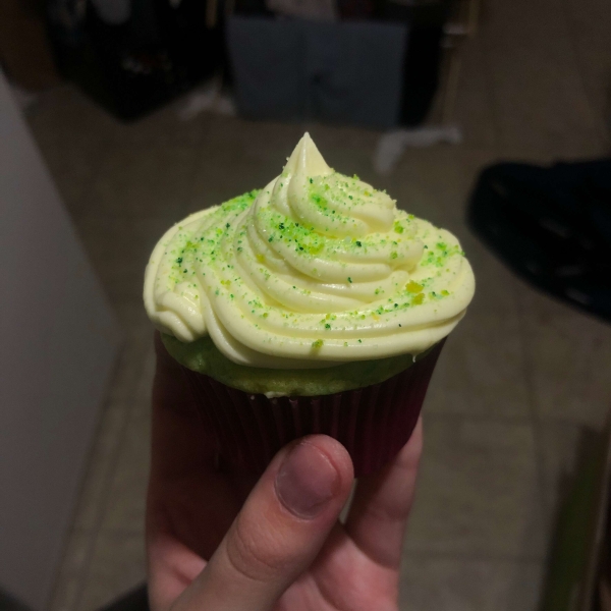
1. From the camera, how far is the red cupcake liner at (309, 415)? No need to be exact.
0.19 m.
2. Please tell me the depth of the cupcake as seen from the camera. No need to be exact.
0.18 m.
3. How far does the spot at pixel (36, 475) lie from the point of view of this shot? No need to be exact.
0.29 m.
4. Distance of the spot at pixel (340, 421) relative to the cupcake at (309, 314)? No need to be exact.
0.03 m.
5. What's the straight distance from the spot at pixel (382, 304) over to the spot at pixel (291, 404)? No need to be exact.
0.03 m.
